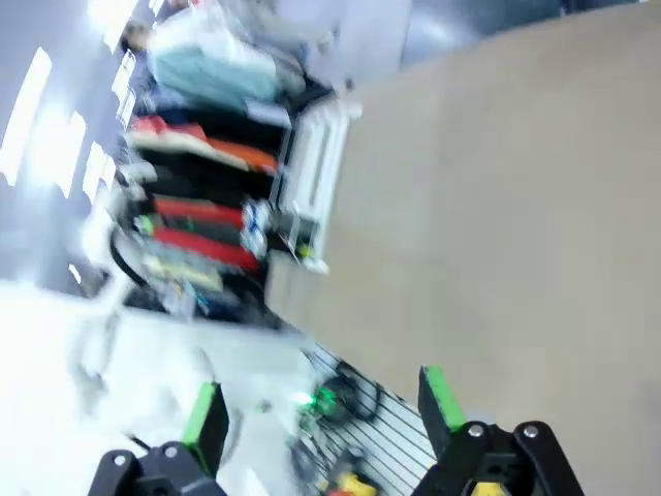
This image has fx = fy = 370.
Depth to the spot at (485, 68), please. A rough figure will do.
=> Approx. 50 cm.
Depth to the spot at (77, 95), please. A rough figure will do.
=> Approx. 258 cm.
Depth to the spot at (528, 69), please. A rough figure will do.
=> Approx. 43 cm.
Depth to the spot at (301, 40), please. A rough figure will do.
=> Approx. 286 cm.
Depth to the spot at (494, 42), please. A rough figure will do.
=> Approx. 49 cm.
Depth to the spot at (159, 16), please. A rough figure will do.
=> Approx. 350 cm.
